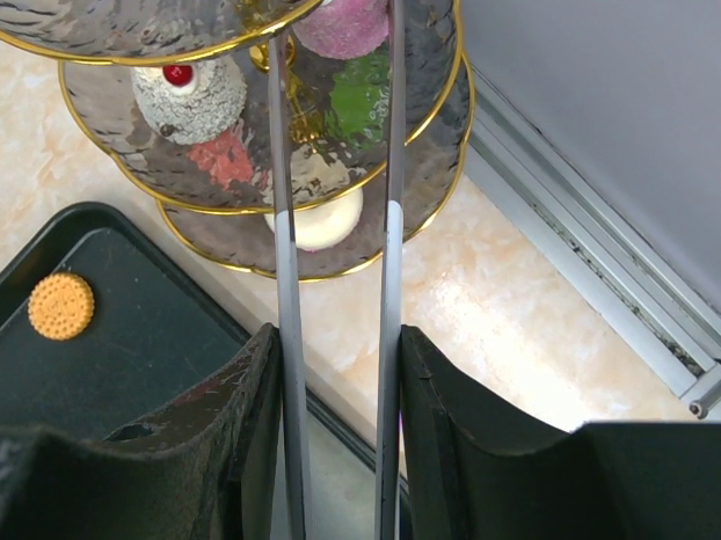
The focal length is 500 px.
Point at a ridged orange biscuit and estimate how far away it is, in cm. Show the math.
Pixel: (62, 299)
Opposite edges: (61, 272), (61, 340)
Size in the image = 340 - 272 = 68 px
Actual size ≈ 4.9 cm
Depth = focal length × actual size / size in the image = 500 × 4.9 / 68 = 36.0 cm
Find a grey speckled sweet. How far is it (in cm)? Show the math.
Pixel: (195, 116)
Opposite edges: (140, 109), (245, 95)
Size in the image = √((245 - 140)² + (109 - 95)²) = 106 px
Actual size ≈ 5.2 cm
Depth = focal length × actual size / size in the image = 500 × 5.2 / 106 = 24.5 cm
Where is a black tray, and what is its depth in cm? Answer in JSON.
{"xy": [4, 377], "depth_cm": 37.2}
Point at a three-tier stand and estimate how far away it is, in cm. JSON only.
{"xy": [341, 145], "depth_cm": 24.2}
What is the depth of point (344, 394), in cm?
35.5
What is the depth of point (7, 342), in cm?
37.5
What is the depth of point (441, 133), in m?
0.337
